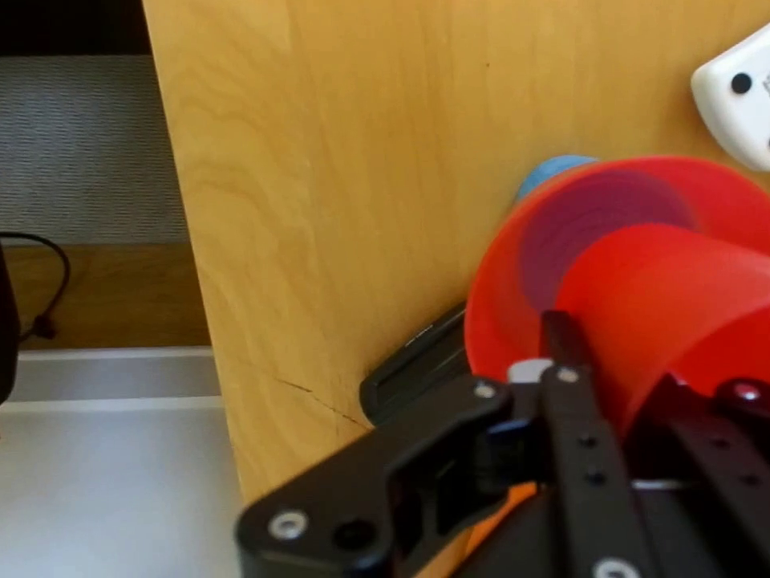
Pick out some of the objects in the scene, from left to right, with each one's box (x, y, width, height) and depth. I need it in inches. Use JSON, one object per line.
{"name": "black plastic object", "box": [359, 303, 111, 122], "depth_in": 13.0}
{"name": "blue object", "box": [516, 155, 82, 46], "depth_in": 12.1}

